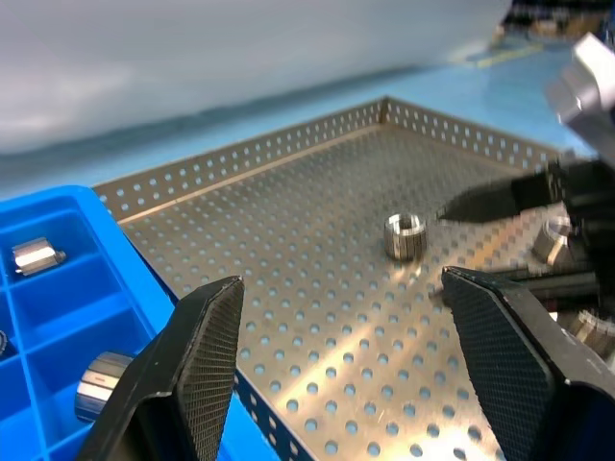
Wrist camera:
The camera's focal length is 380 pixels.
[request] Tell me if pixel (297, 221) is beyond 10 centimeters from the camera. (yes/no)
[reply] yes
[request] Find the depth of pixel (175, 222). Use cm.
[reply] about 34.2 centimeters
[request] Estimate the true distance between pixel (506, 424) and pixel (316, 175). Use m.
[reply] about 0.359 meters
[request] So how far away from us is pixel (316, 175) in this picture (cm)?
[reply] about 41.6 centimeters
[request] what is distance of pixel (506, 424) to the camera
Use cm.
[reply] about 7.4 centimeters
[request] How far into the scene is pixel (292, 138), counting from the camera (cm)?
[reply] about 44.9 centimeters
